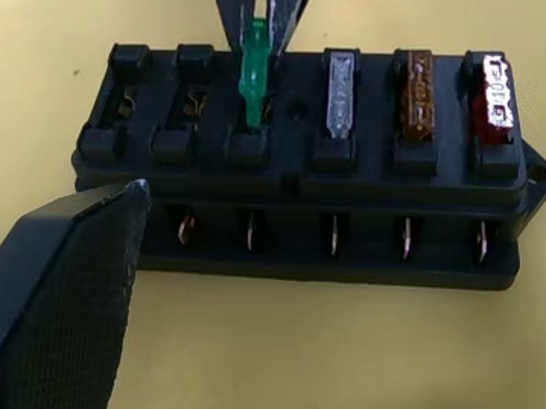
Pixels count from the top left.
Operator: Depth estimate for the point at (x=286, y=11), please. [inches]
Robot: The point at (x=286, y=11) sits about 4.6 inches away.
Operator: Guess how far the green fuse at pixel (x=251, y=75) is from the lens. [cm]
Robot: 12.1 centimetres from the camera.
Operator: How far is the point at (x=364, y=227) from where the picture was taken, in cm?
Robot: 12.7 centimetres from the camera.
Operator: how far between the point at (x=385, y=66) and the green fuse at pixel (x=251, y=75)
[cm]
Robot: approx 3.1 centimetres
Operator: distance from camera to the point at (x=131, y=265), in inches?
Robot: It's 3.8 inches away.
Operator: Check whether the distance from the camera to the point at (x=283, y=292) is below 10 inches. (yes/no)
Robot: yes
